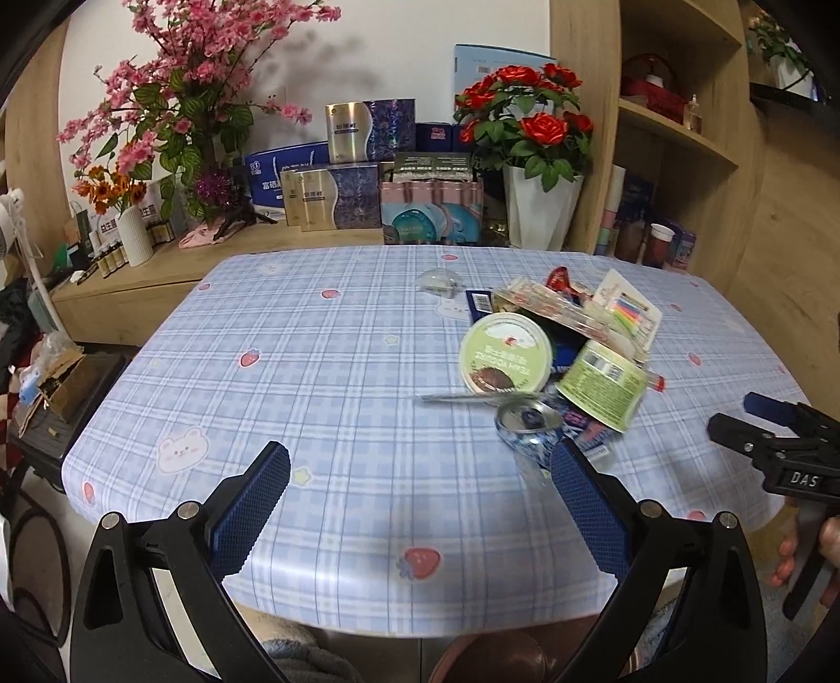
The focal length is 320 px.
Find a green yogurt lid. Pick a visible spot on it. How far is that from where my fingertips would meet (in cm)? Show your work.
Where the fingertips would meet: pixel (417, 433), depth ≈ 13.1 cm
Green yogurt lid: pixel (505, 352), depth ≈ 28.6 cm
Forward = object depth − fingertip depth = 28.6 − 13.1 = 15.5 cm
Right of the fingertips ≈ 8.0 cm
Down from the fingertips ≈ -3.2 cm
Straight-line distance = √(forward² + right² + down²) = √(15.5² + 8.0² + (-3.2)²) = 17.7 cm
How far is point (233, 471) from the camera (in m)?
0.24
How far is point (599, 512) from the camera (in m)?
0.07
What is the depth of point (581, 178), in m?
0.54
